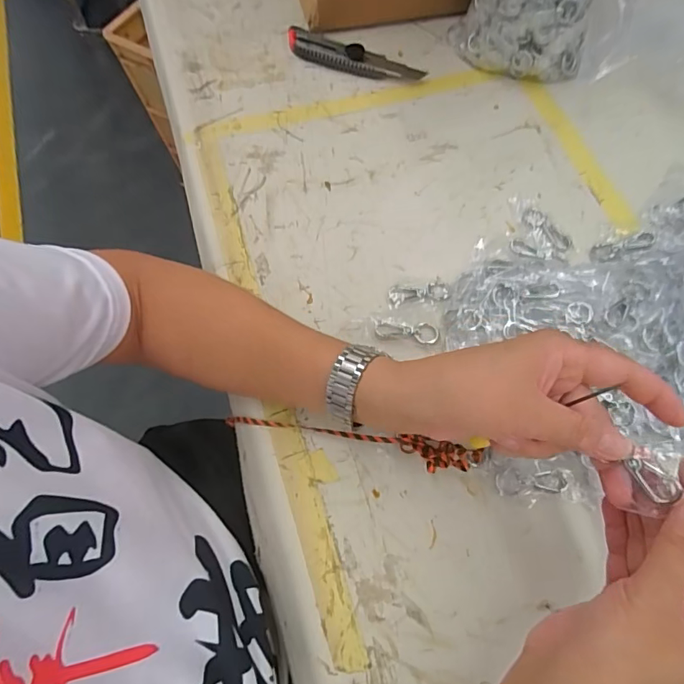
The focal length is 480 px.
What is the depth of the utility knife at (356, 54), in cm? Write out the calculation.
Edge pixels: (288, 41), (424, 78)
Real size across the line of sight ≈ 16.5 cm
Size in pixels = √((424 - 288)² + (78 - 41)²) = 141 px
Depth = focal length × real size / size in pixels = 480 × 16.5 / 141 = 56.2 cm
